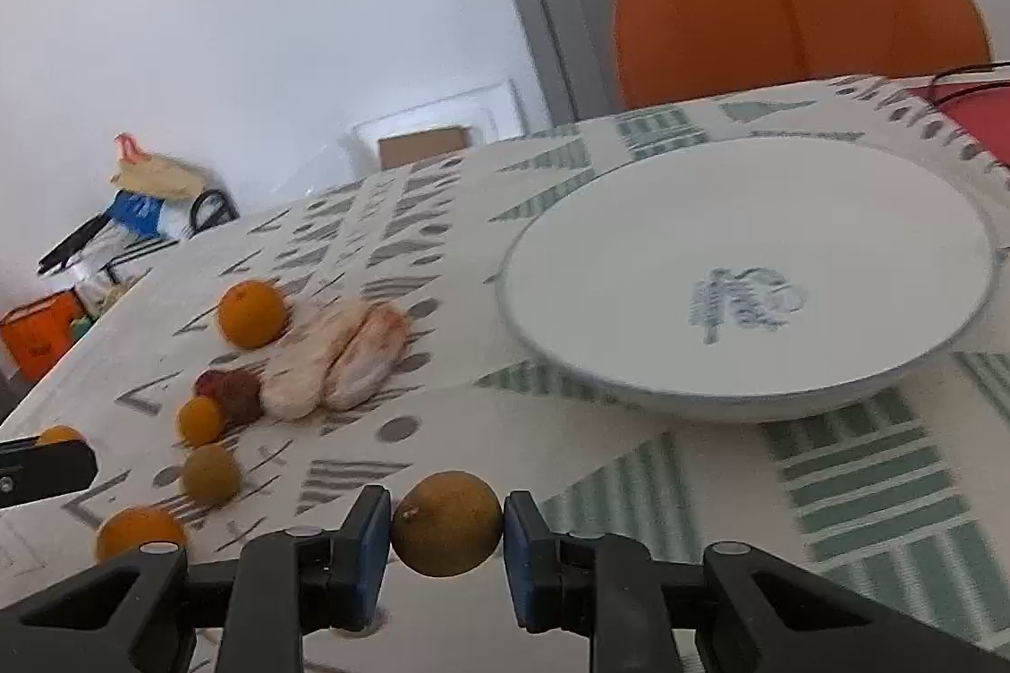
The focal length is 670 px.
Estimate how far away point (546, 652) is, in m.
0.171
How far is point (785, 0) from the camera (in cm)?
65.3
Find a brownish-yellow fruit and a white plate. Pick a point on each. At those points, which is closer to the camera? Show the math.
Brownish-yellow fruit: pixel (449, 517), depth ≈ 12.5 cm
White plate: pixel (757, 279), depth ≈ 27.3 cm
Compare the depths: 12.5 < 27.3
Closer: brownish-yellow fruit
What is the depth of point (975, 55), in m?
0.529
